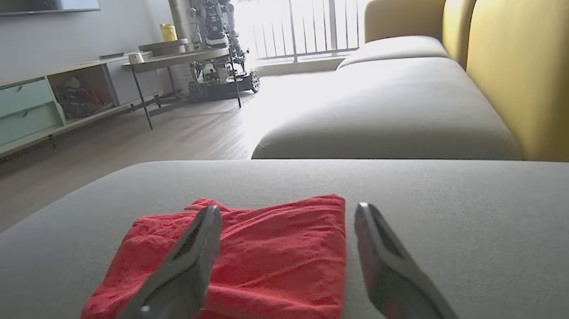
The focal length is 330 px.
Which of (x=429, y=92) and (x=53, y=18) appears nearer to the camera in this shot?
(x=429, y=92)

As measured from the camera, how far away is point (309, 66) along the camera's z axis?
3990mm

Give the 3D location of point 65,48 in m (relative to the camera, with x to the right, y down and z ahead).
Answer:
(-1.683, -0.853, 2.589)

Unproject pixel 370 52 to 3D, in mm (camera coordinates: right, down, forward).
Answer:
(498, -619, 1979)

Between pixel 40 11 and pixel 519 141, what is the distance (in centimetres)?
296.9

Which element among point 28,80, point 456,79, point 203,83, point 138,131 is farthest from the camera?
point 203,83

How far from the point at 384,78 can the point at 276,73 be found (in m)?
3.099

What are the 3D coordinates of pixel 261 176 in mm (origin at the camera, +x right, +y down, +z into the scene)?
(-35, 25, 497)

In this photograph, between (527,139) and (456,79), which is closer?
(527,139)

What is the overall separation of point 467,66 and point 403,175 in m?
1.218

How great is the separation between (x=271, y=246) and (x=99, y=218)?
11.73 inches

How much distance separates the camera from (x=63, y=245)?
1.304ft

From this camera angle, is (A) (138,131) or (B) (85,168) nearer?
(B) (85,168)

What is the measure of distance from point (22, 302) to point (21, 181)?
6.248ft

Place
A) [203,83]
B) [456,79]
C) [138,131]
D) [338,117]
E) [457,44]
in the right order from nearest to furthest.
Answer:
[338,117], [456,79], [457,44], [138,131], [203,83]

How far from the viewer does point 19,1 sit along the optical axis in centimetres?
225.5

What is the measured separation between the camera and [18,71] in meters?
2.266

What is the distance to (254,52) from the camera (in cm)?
435.2

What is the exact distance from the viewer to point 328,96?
99.3 centimetres

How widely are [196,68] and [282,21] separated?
138.4 cm

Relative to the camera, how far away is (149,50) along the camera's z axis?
2.931 meters

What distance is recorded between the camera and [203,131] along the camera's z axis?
7.371ft

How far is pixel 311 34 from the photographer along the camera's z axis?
4.090 metres
